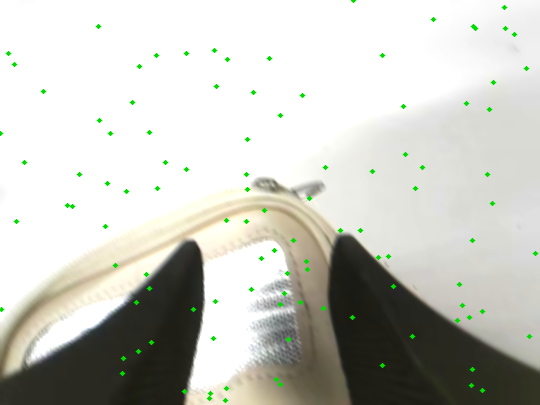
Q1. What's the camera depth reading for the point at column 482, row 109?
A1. It's roughly 9.5 in from the lens.

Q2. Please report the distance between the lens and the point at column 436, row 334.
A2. 2.9 in.

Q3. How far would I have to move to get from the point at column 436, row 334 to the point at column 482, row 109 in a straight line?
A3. Estimated: 8.1 in.

